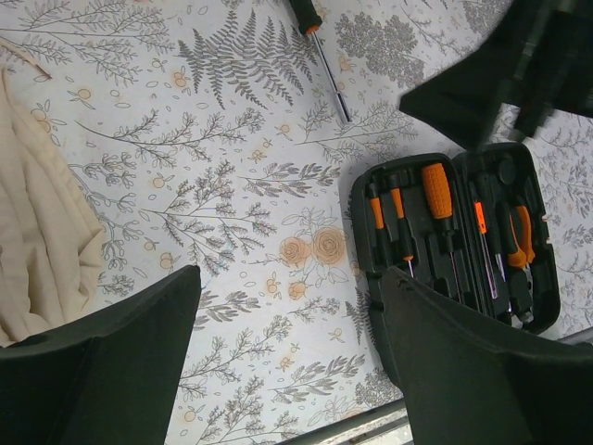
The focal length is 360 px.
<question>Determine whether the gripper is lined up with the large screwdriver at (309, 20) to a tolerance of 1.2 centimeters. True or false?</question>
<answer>False.</answer>
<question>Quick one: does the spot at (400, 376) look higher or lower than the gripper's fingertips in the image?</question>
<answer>Lower.</answer>
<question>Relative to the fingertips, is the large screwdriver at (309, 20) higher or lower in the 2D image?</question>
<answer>Higher.</answer>
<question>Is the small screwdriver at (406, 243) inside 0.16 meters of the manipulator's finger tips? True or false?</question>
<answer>False.</answer>
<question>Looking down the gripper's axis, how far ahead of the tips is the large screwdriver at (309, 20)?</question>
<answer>Around 31.0 centimeters.</answer>
